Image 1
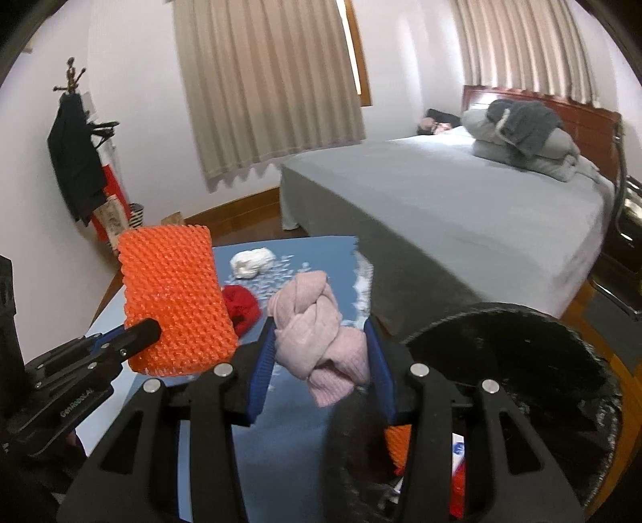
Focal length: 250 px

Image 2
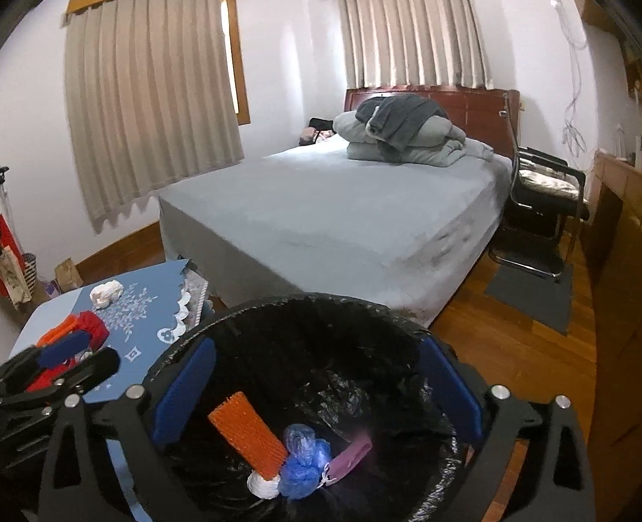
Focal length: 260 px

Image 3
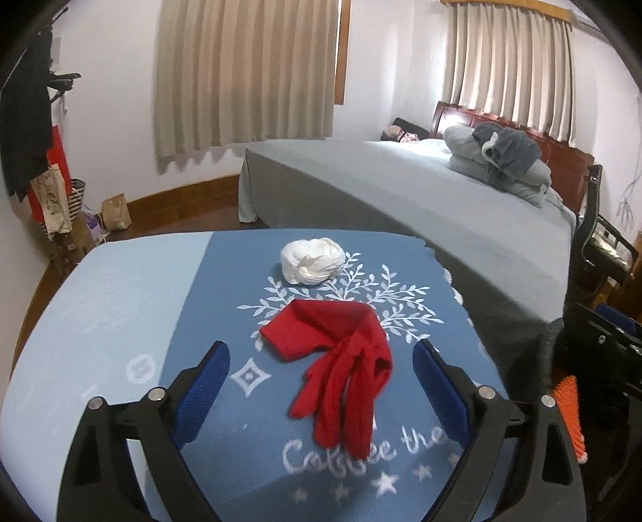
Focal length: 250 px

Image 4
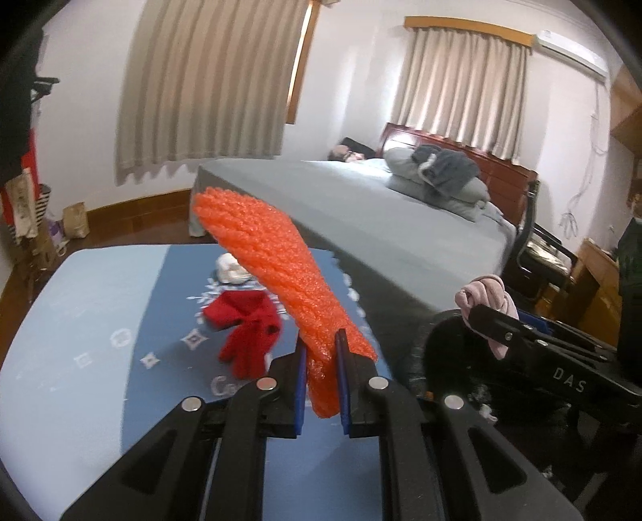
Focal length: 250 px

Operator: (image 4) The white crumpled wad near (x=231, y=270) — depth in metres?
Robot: 0.35 m.
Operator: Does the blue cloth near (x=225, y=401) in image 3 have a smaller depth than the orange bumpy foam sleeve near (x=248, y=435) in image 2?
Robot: Yes.
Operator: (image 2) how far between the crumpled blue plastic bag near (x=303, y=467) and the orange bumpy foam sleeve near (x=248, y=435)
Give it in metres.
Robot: 0.09 m.
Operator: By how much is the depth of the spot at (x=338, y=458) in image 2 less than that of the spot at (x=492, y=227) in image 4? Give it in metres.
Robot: 1.07 m.
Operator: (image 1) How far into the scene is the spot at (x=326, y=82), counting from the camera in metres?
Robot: 1.77 m.
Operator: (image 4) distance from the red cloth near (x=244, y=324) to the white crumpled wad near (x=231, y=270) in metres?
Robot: 0.12 m.
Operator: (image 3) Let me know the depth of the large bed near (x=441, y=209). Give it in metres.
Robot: 0.63 m.
